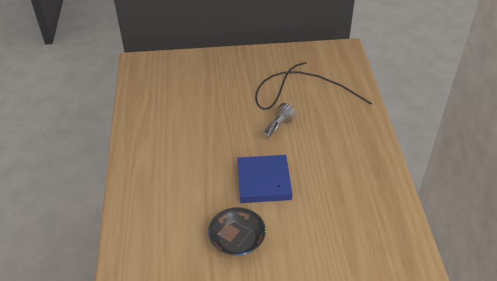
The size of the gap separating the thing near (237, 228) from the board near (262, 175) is 2.4 centimeters.
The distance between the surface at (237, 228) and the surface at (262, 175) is 10.8 centimeters.
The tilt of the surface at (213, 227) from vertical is 37°.
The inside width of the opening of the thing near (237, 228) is 8.7 centimeters.
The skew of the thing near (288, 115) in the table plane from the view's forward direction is 36°.
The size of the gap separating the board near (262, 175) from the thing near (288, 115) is 4.2 centimeters.
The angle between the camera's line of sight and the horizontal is 46°.
